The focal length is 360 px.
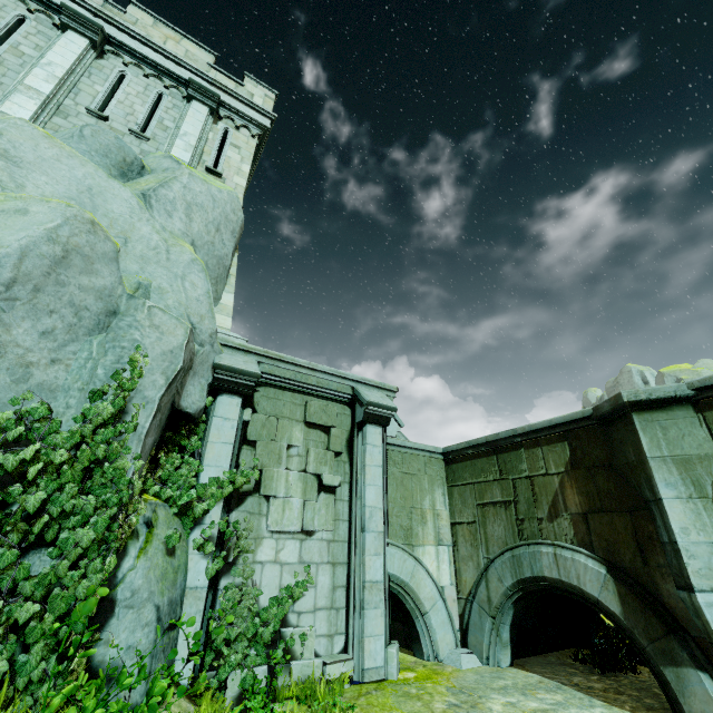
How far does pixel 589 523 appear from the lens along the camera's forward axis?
6875 mm

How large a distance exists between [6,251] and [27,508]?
9.15 feet

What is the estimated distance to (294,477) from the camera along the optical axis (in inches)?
298

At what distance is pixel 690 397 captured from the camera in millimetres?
6008

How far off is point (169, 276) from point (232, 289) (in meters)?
2.34

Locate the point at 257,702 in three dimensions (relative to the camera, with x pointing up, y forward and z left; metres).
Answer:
(-5.12, 5.28, 1.46)

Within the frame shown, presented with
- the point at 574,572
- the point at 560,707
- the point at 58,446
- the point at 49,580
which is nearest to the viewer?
the point at 49,580

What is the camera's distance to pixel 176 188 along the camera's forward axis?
7.82 m

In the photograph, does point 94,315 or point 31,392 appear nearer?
point 31,392

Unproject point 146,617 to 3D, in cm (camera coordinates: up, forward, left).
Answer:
(-329, 448, 264)

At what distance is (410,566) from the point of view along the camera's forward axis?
8398 mm

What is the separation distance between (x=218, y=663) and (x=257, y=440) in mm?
3597

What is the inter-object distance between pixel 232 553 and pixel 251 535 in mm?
481

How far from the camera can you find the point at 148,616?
451 cm

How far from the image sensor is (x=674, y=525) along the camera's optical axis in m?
5.49

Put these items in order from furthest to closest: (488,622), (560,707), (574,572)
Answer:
(488,622) > (574,572) > (560,707)

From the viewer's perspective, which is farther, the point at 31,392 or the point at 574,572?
the point at 574,572

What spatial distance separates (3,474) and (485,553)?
355 inches

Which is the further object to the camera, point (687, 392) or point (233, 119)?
point (233, 119)

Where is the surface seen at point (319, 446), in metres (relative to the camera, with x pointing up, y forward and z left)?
(-2.06, 8.20, 0.86)

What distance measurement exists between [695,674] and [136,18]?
19.8 meters

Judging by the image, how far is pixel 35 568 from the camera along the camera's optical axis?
143 inches

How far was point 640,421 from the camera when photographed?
6.24 metres
